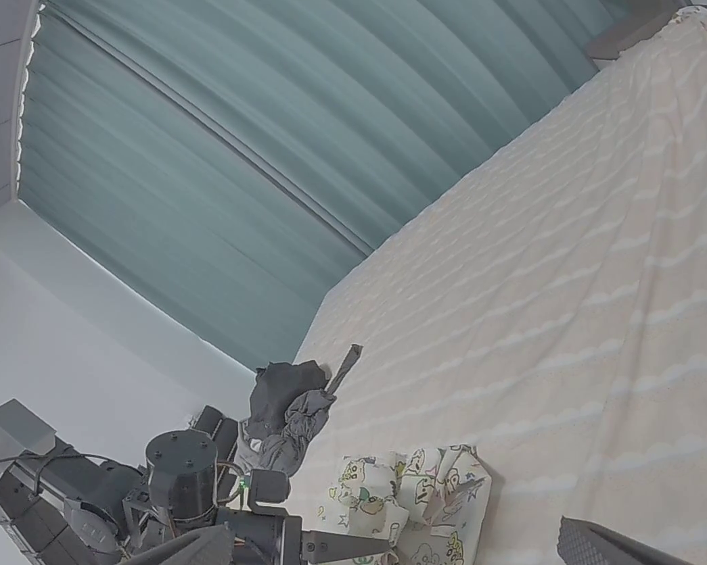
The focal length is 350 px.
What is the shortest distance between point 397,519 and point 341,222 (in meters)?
1.65

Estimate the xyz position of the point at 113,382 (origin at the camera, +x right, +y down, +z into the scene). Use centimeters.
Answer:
(-179.3, 66.1, 225.6)

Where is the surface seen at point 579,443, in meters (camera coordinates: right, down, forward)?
(0.233, 0.157, 0.289)

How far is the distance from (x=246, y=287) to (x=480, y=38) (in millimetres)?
1887

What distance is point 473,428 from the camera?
16.80 inches

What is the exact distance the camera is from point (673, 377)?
0.24 meters

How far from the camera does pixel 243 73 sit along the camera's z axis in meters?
1.55

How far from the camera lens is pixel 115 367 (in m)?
2.29

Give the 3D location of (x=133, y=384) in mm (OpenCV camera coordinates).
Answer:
(-1669, 691, 2330)

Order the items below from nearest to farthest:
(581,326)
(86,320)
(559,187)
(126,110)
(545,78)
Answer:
(581,326) < (559,187) < (545,78) < (126,110) < (86,320)

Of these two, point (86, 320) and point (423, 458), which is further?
point (86, 320)

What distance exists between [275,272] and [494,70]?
1584 mm

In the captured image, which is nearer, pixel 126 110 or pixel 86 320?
pixel 126 110

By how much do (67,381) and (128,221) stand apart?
1.22m

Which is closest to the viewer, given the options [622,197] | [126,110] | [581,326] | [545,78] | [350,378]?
[581,326]

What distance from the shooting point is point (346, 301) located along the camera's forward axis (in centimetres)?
147.7

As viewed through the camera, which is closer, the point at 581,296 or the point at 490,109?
the point at 581,296

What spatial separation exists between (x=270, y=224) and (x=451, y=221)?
1.19m

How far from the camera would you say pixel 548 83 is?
125.4 cm

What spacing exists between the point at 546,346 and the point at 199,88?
191.5cm

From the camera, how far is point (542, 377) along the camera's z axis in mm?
389

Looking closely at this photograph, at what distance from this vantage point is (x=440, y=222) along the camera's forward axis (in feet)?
3.85

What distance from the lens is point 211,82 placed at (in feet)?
5.28
